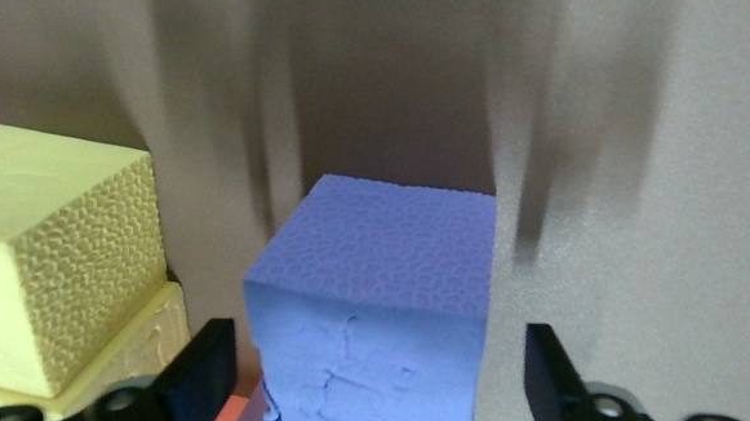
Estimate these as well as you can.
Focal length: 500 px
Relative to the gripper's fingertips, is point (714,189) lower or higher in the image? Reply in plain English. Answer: In the image, point (714,189) appears higher than the gripper's fingertips.
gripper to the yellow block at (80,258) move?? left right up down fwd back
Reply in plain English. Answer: 9.4 cm to the left, 3.2 cm up and 0.6 cm back to reach the yellow block at (80,258).
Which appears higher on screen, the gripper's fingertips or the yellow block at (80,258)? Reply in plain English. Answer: The yellow block at (80,258) is higher in the image.
